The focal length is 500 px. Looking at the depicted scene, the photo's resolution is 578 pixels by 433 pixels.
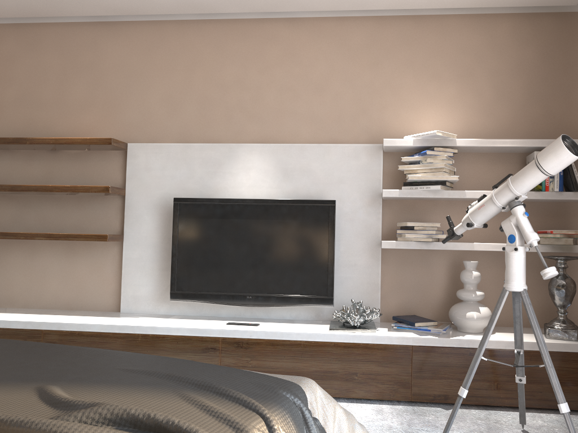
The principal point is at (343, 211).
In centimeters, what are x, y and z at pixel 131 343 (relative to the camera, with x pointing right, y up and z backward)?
(-130, -81, -304)

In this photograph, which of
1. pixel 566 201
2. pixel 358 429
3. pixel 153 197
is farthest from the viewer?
pixel 153 197

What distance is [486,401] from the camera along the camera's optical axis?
9.26ft

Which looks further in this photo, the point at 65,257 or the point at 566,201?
the point at 65,257

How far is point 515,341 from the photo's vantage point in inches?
92.8

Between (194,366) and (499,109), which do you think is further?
(499,109)

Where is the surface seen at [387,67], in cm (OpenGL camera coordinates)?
(30, 100, -343)

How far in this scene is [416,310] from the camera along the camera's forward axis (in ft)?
10.9

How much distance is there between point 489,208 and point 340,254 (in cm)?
128

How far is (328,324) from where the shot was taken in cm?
322

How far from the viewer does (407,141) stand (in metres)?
3.16

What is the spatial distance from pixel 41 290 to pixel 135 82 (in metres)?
1.65

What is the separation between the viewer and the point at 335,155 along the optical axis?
3388 millimetres

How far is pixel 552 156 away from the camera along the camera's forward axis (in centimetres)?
205

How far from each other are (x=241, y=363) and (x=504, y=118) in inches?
91.2

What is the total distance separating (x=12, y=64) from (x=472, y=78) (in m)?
3.36

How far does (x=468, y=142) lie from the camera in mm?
3124

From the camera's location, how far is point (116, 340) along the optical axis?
305 centimetres

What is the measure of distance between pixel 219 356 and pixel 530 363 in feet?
5.95

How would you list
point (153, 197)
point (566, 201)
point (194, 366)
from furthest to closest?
point (153, 197)
point (566, 201)
point (194, 366)

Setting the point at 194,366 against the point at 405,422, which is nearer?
the point at 194,366

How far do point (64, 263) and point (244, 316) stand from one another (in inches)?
54.9

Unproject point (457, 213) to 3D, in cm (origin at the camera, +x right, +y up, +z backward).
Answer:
(76, -2, -334)
